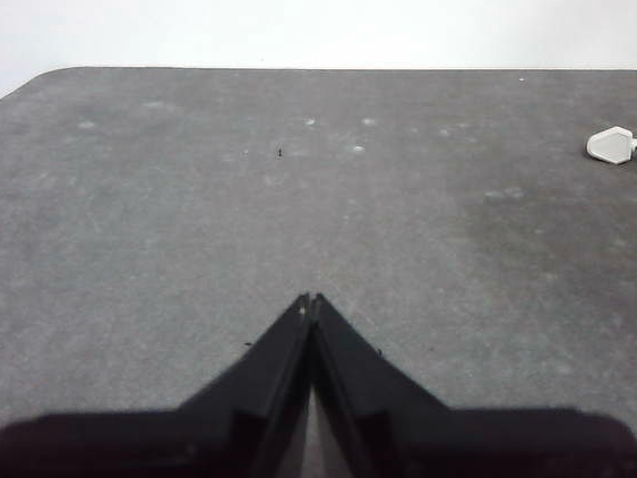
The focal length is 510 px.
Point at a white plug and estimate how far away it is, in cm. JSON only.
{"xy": [610, 144], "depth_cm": 46.9}
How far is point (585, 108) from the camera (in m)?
0.593
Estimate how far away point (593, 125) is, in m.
0.550
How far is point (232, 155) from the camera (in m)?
0.479
